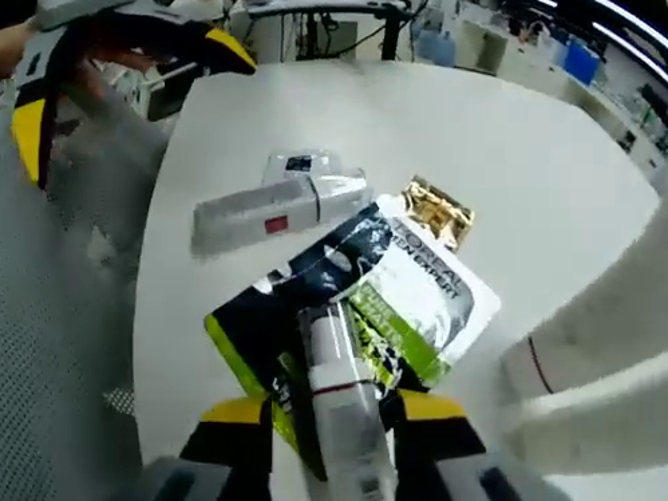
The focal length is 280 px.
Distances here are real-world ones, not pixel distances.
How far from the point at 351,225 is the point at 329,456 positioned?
0.146 metres

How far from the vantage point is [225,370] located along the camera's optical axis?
0.139 metres

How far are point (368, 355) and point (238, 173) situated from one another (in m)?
0.185

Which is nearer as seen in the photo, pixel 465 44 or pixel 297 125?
pixel 297 125

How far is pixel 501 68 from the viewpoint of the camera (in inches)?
77.96

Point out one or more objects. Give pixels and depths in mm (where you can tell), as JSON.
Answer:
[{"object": "pouch", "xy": [376, 299], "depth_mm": 164}, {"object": "upright bottles", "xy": [631, 379]}, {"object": "small tube", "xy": [343, 433], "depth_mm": 96}]

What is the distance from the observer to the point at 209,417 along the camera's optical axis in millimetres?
78

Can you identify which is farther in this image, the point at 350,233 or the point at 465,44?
the point at 465,44

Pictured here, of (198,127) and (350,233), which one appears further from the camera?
(198,127)

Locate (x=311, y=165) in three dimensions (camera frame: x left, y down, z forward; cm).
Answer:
(2.0, -7.5, 23.9)

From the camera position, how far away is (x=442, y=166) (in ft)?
0.828

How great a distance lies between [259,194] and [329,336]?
0.343 feet

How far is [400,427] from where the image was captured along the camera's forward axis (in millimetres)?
82

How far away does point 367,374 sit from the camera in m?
0.113

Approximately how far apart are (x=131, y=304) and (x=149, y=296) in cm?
4.4

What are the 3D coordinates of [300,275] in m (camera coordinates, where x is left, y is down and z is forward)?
(0.021, 0.015, 0.174)

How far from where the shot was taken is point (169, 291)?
16.4 cm

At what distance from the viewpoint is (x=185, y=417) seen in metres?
0.120
